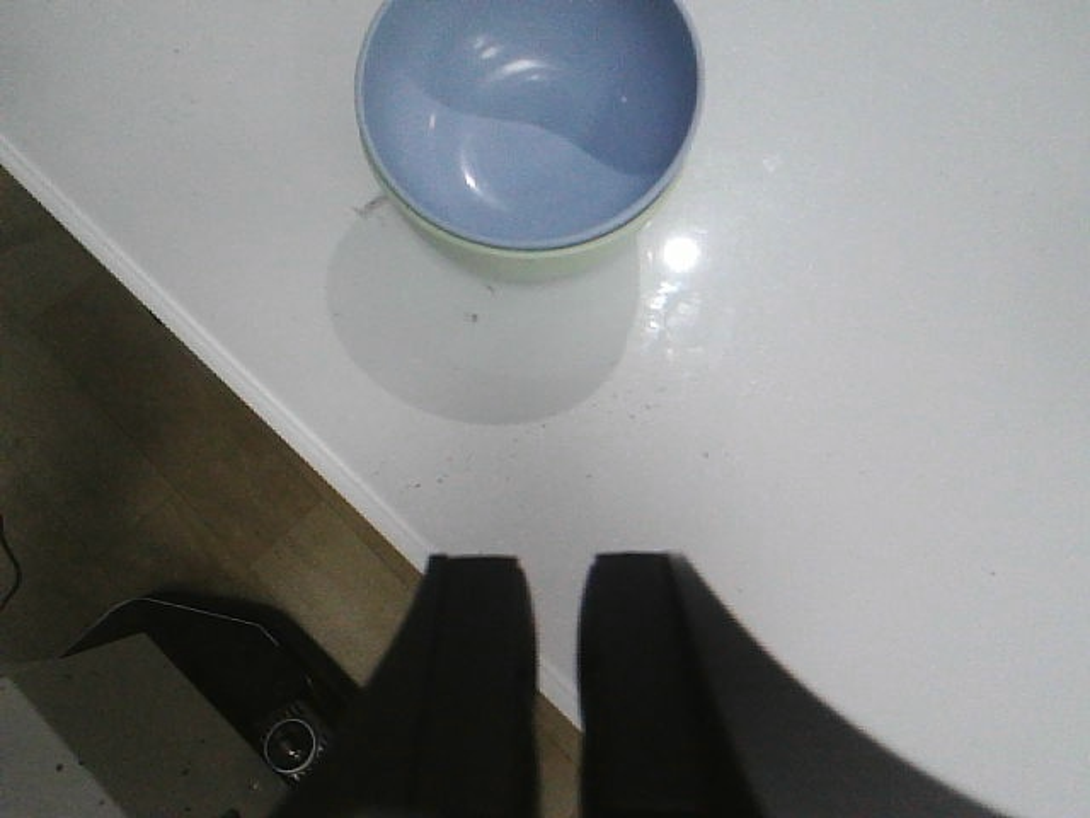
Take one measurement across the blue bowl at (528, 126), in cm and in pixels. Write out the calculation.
Actual size: about 12.9 cm
Edges: (360, 125), (694, 125)
Apparent size = 694 - 360 = 334 px
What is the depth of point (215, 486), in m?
1.113
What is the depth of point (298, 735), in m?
0.890
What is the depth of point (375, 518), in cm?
34.1
